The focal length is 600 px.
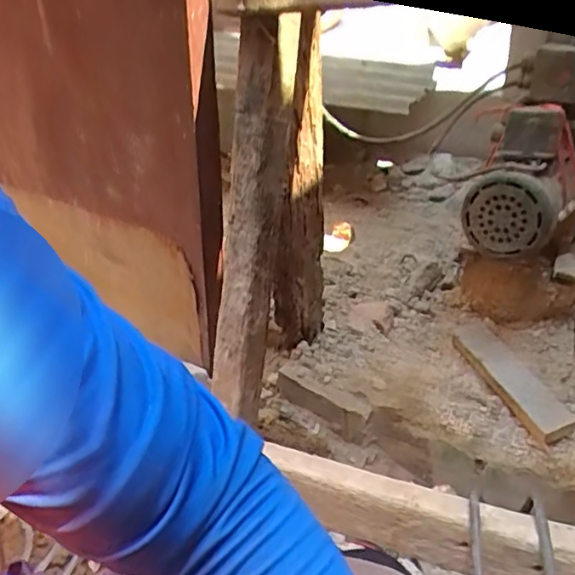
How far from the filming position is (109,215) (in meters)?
0.803

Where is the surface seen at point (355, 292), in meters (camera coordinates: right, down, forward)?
(0.118, 0.008, 1.048)

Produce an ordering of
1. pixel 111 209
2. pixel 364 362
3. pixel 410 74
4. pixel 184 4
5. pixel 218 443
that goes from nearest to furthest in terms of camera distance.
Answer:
pixel 218 443
pixel 184 4
pixel 111 209
pixel 364 362
pixel 410 74

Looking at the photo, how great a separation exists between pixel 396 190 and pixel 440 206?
125mm

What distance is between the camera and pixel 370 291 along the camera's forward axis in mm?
1055

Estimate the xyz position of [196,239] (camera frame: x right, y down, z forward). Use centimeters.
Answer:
(-11.0, -5.8, 72.7)

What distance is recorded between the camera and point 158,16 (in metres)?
0.632

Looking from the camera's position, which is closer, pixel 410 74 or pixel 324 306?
pixel 324 306

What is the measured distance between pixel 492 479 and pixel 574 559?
0.325 m

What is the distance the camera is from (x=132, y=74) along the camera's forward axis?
0.689m

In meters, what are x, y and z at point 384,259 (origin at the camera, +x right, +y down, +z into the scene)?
(0.187, -0.055, 1.159)

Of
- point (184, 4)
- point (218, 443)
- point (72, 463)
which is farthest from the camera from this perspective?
point (184, 4)

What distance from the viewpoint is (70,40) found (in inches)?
29.34

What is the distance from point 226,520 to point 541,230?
682 mm

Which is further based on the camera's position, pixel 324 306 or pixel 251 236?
pixel 324 306

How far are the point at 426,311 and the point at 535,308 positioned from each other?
0.179 meters

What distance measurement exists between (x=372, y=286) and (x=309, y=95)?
1.334 ft

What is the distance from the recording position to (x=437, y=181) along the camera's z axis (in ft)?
4.832

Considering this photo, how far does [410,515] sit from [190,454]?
34.8 centimetres

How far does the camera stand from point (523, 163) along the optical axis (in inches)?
32.01

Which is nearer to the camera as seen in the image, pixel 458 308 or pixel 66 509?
pixel 66 509

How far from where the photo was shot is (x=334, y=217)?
131.8 cm

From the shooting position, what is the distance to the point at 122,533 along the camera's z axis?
242 millimetres
